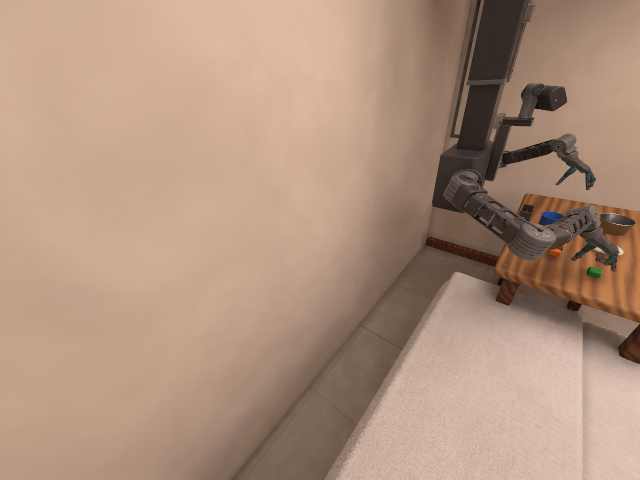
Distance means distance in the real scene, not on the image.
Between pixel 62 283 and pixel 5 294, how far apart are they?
7.3 cm

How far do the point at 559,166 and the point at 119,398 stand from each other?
8.505 feet

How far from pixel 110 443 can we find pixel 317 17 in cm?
136.1

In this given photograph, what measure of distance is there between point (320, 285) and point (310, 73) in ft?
2.954

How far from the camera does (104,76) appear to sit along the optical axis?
1.533 ft

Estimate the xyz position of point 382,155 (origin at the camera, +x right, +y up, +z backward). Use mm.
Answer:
(337, 456, -1376)

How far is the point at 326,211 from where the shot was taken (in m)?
1.135

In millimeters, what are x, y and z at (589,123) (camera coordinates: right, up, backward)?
(1661, 718, -1571)

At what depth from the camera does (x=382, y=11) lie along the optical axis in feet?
3.323

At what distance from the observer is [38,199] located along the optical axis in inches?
17.75

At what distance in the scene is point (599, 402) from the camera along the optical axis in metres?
0.890

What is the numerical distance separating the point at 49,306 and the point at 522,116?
155.5cm

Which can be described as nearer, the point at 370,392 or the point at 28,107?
the point at 28,107

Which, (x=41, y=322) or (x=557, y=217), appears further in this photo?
(x=557, y=217)

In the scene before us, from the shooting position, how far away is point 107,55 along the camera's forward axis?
1.516 ft

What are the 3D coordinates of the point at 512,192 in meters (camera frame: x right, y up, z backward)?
(1.503, 0.371, -1.990)

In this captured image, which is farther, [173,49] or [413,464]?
[413,464]

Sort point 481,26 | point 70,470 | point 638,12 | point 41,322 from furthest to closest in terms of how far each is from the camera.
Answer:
point 638,12 → point 481,26 → point 70,470 → point 41,322

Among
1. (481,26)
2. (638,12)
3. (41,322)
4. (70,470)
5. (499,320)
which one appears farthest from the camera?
(638,12)

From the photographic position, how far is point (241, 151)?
726 mm

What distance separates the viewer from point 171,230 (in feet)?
2.110

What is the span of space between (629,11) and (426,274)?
1883 millimetres

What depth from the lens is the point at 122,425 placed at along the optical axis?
0.701m
